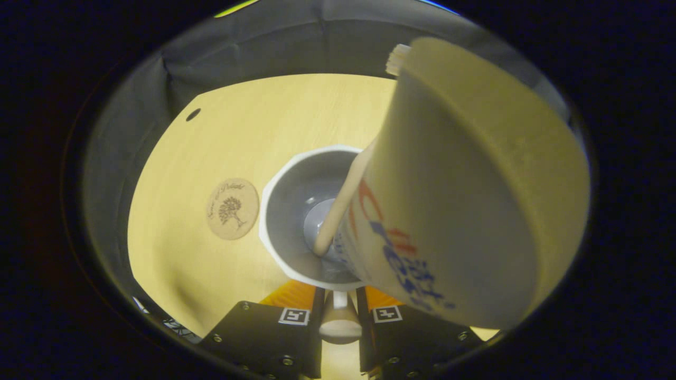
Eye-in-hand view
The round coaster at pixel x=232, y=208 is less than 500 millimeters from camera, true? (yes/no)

Yes

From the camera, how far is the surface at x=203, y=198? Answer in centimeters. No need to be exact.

Approximately 20 centimeters

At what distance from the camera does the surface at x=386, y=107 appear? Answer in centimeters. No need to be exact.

Approximately 25 centimeters

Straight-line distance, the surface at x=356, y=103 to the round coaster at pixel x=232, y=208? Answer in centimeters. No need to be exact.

Approximately 28 centimeters

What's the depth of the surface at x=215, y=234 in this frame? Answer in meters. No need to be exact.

Approximately 0.18 meters

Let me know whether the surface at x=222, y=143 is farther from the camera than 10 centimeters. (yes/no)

Yes

